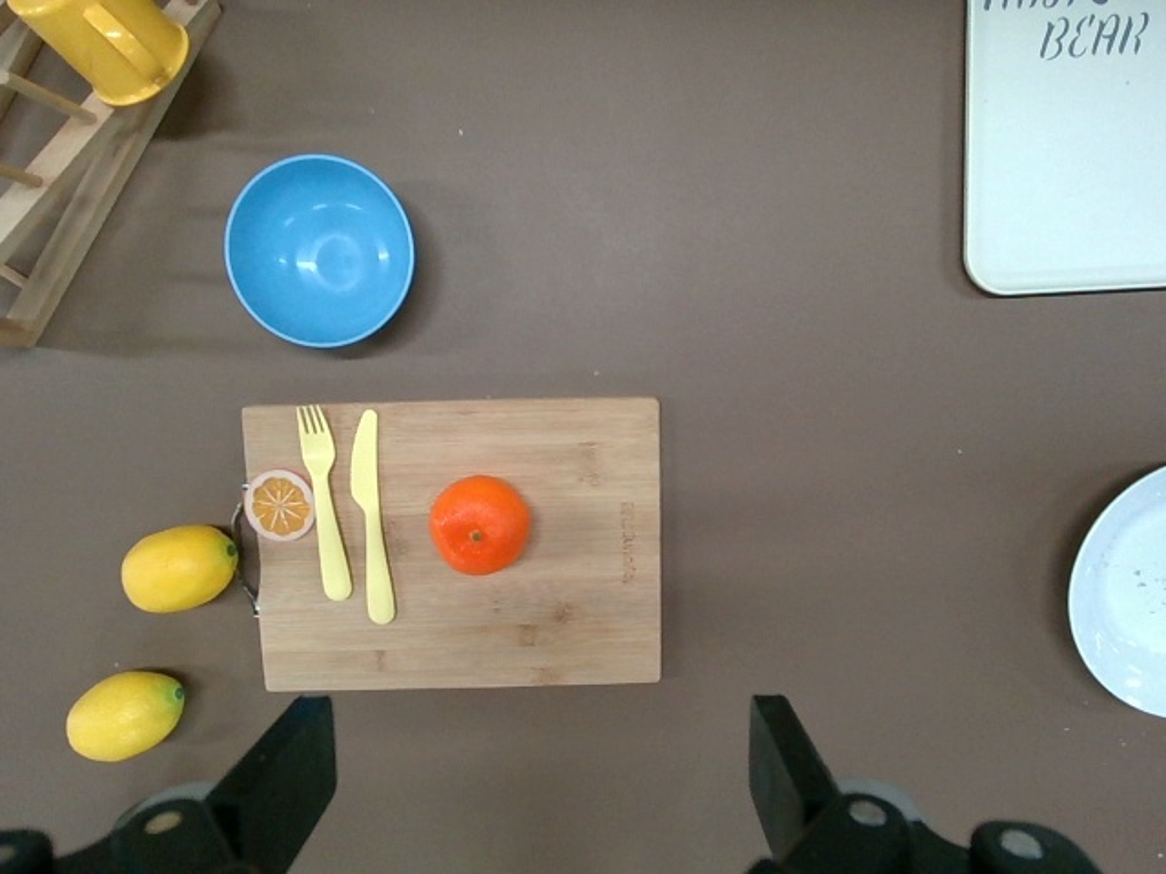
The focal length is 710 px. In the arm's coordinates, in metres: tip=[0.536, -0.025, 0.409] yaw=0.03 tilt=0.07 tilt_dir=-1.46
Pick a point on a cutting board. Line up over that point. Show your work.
Cutting board: pixel (569, 618)
Spot straight below the gripper: (573, 444)
Offset right in the image ~ -0.006 m
Offset up in the image ~ -0.143 m
Image right, in the arm's axes = (cos(yaw), sin(yaw)) = (cos(0.03), sin(0.03)) = (1.000, 0.030)
Image up, in the arm's axes = (-sin(yaw), cos(yaw)) = (-0.030, 1.000)
Move = offset right * image right + offset up * image up = -0.006 * (1.000, 0.030) + (-0.143) * (-0.030, 1.000) = (-0.002, -0.143) m
New position = tip + move = (0.536, -0.025) + (-0.002, -0.143) = (0.534, -0.168) m
Length of the move = sqrt((-0.002)**2 + (-0.143)**2) = 0.143 m
Lined up to begin with (within 0.02 m)? 0.143 >= 0.02, so no
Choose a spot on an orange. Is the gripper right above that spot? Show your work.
Orange: pixel (480, 519)
Spot straight below the gripper: (573, 444)
Offset right in the image ~ -0.068 m
Offset up in the image ~ -0.045 m
Image right, in the arm's axes = (cos(yaw), sin(yaw)) = (cos(0.03), sin(0.03)) = (1.000, 0.030)
Image up, in the arm's axes = (-sin(yaw), cos(yaw)) = (-0.030, 1.000)
Move = offset right * image right + offset up * image up = -0.068 * (1.000, 0.030) + (-0.045) * (-0.030, 1.000) = (-0.067, -0.047) m
New position = tip + move = (0.536, -0.025) + (-0.067, -0.047) = (0.469, -0.072) m
Length of the move = sqrt((-0.067)**2 + (-0.047)**2) = 0.082 m
Lined up (within 0.02 m)? 0.082 >= 0.02, so no
